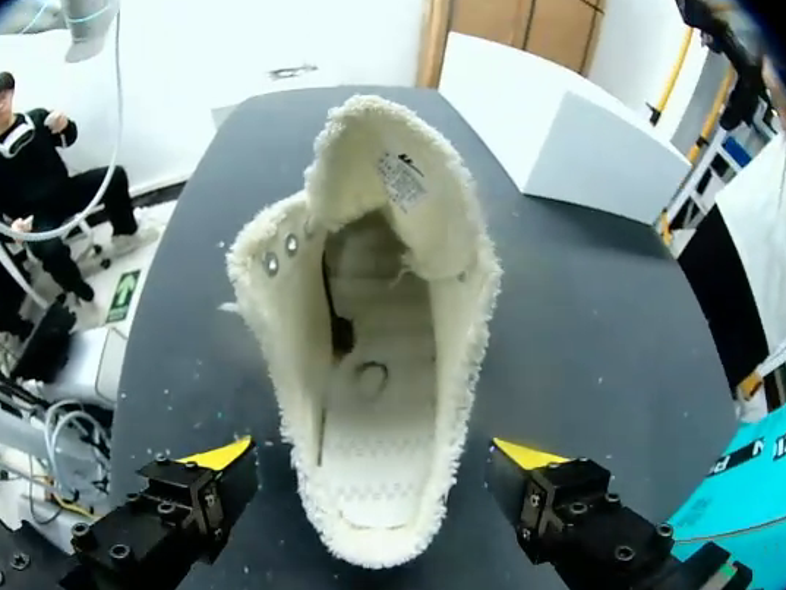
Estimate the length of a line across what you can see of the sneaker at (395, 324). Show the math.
True size ≈ 9.0 cm
Endpoints: (268, 367), (497, 290)
Size in pixels = √((497 − 268)² + (367 − 290)²) = 242 px
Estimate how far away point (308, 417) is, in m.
0.129
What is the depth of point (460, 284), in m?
0.119
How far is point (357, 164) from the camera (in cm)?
11.9
